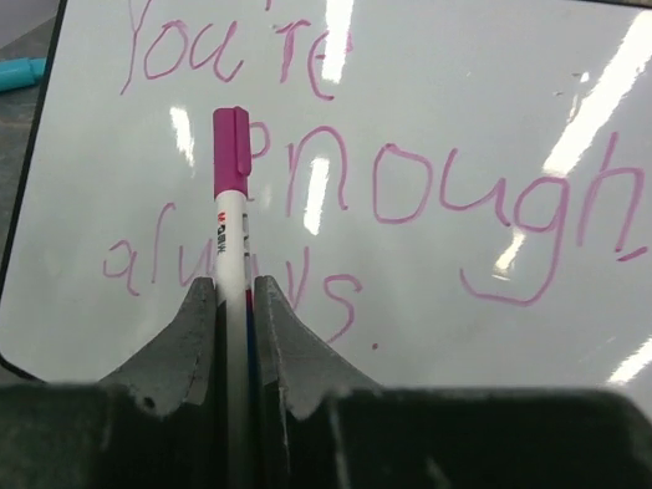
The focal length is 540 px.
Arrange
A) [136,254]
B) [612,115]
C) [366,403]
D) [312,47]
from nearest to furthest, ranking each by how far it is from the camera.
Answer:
[366,403], [612,115], [312,47], [136,254]

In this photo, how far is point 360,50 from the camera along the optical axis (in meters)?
0.278

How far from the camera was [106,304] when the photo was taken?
1.040ft

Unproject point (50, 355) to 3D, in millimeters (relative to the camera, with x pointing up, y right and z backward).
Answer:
(-72, -178, -327)

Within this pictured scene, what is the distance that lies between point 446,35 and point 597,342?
0.159 metres

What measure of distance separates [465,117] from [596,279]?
0.308ft

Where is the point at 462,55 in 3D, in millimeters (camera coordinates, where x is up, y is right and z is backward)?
(92, 65, -269)

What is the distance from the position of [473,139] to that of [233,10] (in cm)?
14.6

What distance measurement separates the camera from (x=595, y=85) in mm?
258

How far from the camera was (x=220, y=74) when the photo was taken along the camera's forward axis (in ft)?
0.962

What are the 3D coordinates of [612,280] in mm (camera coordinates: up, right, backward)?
(-16, 125, -260)

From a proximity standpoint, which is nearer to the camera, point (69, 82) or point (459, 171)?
point (459, 171)

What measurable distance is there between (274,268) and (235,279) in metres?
0.154

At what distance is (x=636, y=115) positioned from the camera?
0.838 feet

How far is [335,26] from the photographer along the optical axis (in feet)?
0.917

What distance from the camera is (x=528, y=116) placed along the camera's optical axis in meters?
0.264

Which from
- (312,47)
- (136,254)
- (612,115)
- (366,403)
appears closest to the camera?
(366,403)

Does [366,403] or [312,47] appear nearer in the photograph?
[366,403]

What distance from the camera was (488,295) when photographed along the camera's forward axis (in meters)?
0.272

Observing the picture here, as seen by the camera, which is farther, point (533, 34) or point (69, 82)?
point (69, 82)

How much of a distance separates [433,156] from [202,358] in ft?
0.686

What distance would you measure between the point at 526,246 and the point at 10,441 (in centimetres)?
26.2

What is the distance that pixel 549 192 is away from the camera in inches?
10.40
